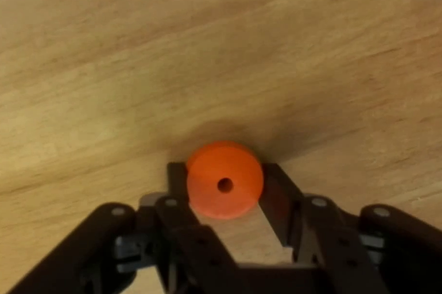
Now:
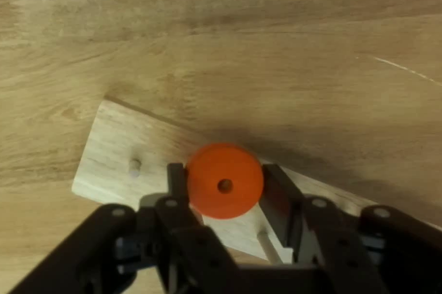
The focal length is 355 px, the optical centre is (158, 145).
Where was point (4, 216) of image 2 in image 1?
[15, 24]
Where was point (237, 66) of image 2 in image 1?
out of view
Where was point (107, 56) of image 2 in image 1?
out of view
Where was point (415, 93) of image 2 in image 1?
out of view
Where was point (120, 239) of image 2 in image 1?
on the gripper
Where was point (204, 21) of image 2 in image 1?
out of view
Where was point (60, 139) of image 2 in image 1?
out of view
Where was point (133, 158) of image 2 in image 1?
out of view
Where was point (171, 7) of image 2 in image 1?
out of view
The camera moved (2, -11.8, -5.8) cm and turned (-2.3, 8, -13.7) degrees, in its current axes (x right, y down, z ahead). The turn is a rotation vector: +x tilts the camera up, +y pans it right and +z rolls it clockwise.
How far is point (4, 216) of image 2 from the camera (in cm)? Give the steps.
Match in image 1: (15, 24)
Lens distortion: small
Without the rotation = (15, 24) rotated by (2.3, -8, 13.7) degrees = (-11, -40)
Disparity in y = -40 − 216 = -256 px
Pixels from centre = -40 − 145 = -185 px
Depth = (focal length × move down − pixels from centre × move ahead) ÷ disparity = (355 × (-11.8) − (-185) × (-5.8)) ÷ (-256) = (-4189 − 1073) ÷ (-256) = -5262 ÷ (-256) = 20.6 cm
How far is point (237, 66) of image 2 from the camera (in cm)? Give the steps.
Match in image 1: out of view, so can't triangulate
Depth ≈ 18.2 cm
